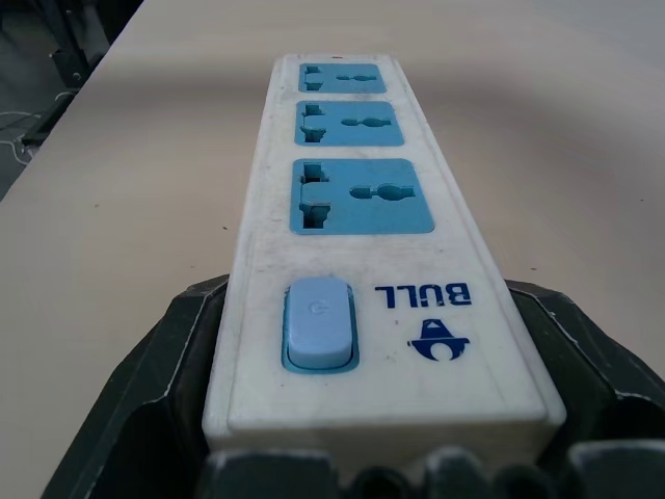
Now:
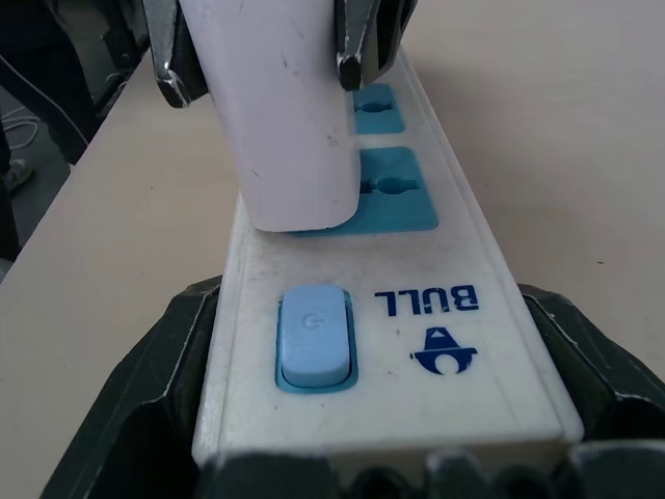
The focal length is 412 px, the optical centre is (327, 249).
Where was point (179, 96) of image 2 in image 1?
moved
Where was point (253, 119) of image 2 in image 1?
moved
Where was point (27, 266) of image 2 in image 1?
out of view
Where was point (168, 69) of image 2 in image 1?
moved
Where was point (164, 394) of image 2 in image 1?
on the gripper
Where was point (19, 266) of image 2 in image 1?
out of view
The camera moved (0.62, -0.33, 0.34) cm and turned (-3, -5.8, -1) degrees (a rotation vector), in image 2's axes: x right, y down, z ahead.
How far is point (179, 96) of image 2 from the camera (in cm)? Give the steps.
Same point in image 1: it moved, so can't triangulate
Estimated depth: about 6.9 cm
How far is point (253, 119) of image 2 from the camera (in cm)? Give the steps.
Same point in image 1: it moved, so can't triangulate
Estimated depth: about 6.9 cm
